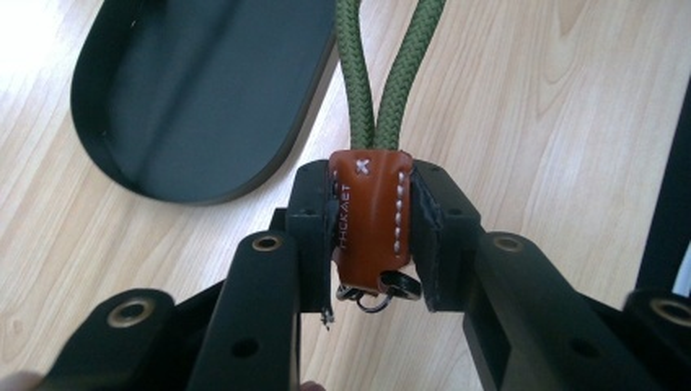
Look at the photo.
The camera sees the spot at pixel (x=44, y=217) at a depth of 9.9 inches.
The distance of the spot at pixel (x=683, y=227) from the spot at pixel (x=380, y=207) is about 11.4 inches.
The spot at pixel (x=435, y=70) has a depth from the camera of 10.6 inches.
The actual distance between the spot at pixel (x=435, y=70) and the spot at pixel (x=409, y=111) is close to 1.5 inches.
